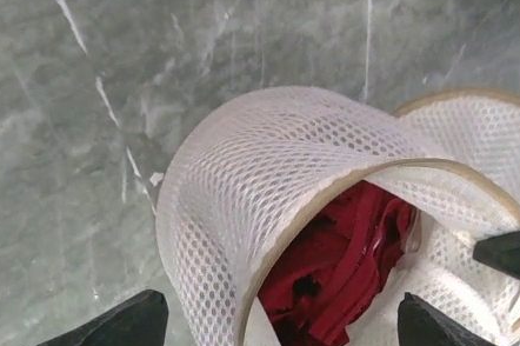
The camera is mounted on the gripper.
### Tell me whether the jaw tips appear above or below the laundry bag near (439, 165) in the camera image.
below

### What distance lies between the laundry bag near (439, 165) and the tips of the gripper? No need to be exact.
~10cm

